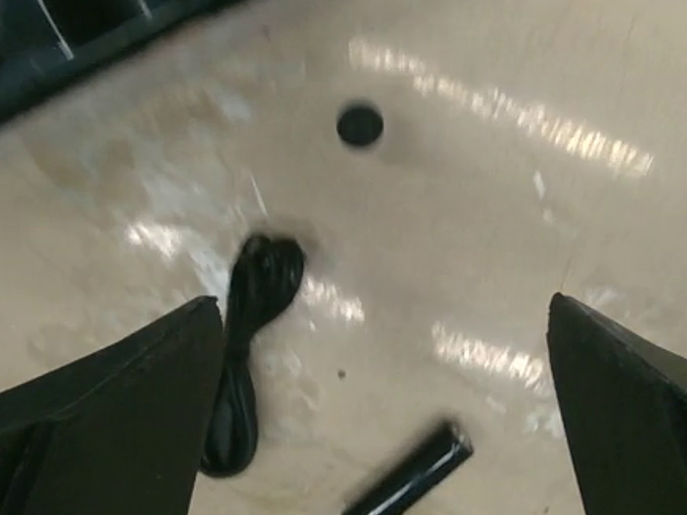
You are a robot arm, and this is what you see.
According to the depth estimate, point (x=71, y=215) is 26.1 cm from the camera.
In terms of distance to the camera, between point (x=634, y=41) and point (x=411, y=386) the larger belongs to point (x=411, y=386).
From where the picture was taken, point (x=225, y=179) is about 25.5 cm away.
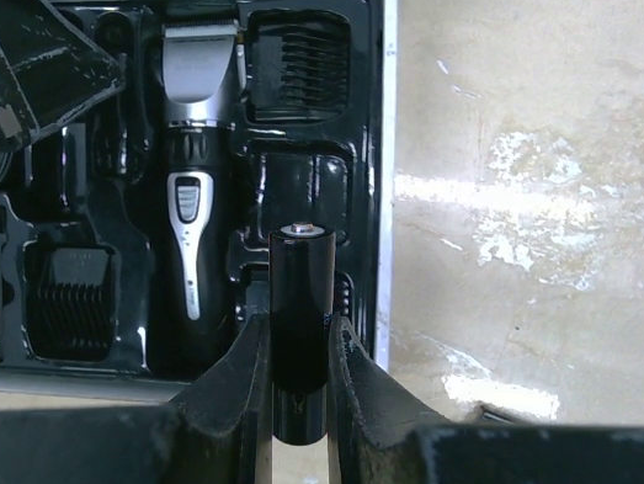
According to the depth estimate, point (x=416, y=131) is 28.0 cm from the camera.
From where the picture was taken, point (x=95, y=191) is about 24.8 cm away.
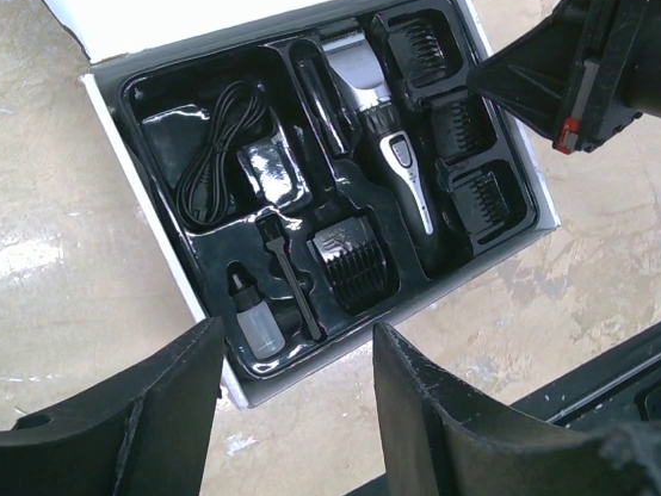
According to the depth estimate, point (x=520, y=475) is 4.6 cm from the camera.
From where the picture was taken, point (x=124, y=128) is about 25.8 cm away.
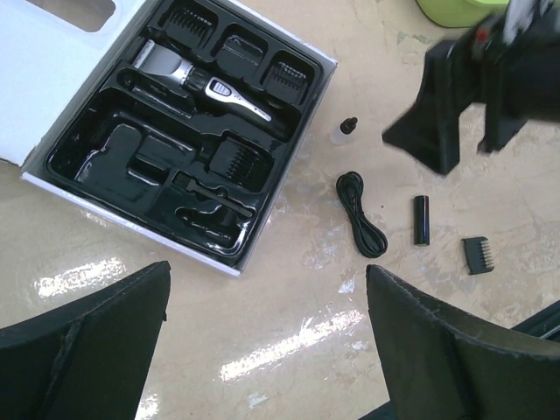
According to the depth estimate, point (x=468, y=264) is 46.3 cm from the camera.
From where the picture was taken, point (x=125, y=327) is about 10.5 cm away.
